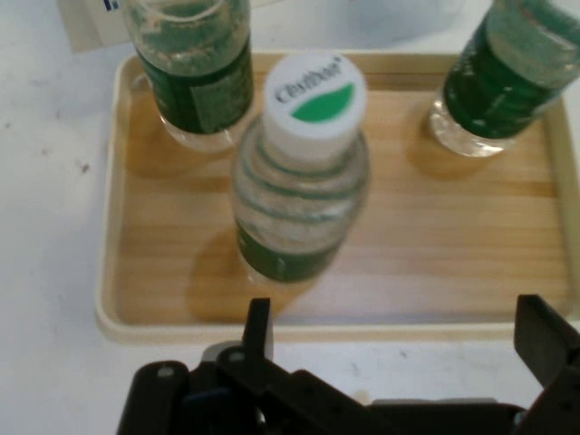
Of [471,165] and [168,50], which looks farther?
[471,165]

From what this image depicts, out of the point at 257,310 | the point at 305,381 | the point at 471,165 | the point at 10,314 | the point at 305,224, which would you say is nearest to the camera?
the point at 305,381

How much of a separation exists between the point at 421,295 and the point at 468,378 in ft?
0.176

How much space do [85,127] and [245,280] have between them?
0.502ft

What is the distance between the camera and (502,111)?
1.007 ft

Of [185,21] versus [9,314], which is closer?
[185,21]

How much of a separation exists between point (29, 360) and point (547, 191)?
0.339 metres

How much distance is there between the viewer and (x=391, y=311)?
0.335m

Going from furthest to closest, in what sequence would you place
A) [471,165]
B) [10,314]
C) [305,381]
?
[471,165] > [10,314] > [305,381]

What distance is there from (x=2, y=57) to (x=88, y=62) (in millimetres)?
60

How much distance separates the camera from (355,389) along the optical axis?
1.051 feet

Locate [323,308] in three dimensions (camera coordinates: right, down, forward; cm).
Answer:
(2.0, 5.6, 33.4)

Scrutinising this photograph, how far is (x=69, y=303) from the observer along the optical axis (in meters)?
0.332

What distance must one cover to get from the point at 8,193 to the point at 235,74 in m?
0.177

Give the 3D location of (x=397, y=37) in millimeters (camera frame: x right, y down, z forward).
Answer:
(78, -132, 404)

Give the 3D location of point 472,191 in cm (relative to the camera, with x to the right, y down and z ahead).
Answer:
(12.0, -1.7, 36.3)

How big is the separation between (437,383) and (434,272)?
0.067 meters

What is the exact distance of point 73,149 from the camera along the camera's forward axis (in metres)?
0.367

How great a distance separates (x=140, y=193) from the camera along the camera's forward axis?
0.354 m

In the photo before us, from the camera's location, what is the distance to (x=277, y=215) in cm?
21.4

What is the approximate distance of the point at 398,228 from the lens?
35.3cm

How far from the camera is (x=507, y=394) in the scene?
32.3 centimetres

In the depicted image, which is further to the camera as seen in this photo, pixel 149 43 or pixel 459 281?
pixel 459 281
